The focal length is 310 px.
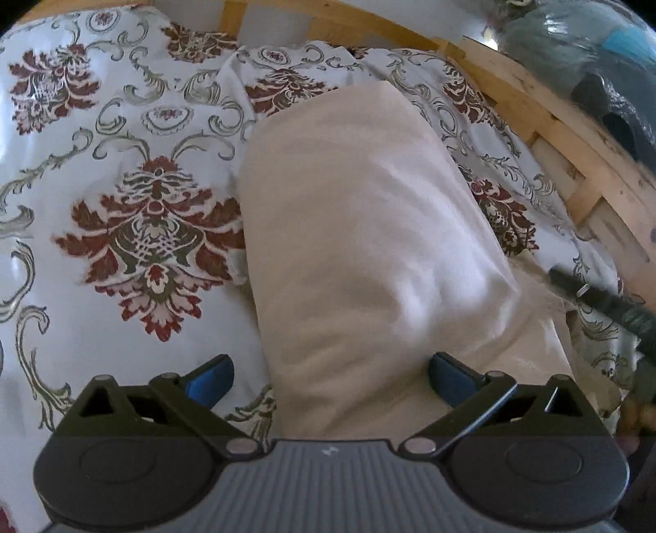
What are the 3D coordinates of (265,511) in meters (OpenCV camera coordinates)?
(-0.012, 0.039, 0.041)

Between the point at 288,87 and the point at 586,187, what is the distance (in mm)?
539

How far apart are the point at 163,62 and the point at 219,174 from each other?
321mm

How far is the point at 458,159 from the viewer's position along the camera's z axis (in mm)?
402

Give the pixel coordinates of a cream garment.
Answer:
[361, 230]

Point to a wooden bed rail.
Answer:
[545, 123]

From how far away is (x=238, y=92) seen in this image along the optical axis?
1.096 feet

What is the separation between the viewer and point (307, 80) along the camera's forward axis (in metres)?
0.41

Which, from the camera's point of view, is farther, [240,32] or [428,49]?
[428,49]

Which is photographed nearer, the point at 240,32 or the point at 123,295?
the point at 123,295

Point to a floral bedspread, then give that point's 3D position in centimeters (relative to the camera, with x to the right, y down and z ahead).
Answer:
(135, 197), at (-16.2, -7.2, 20.7)

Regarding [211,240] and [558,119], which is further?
[558,119]

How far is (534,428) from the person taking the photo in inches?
2.25

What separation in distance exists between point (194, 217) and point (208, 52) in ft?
1.36

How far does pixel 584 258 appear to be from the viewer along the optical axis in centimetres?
30.3

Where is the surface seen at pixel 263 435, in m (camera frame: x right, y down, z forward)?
(-0.034, 0.073, 0.133)

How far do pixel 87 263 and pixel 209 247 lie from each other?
0.296 ft

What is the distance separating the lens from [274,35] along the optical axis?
456mm

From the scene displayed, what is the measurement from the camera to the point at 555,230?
32.8 cm

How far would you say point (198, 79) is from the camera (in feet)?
1.11
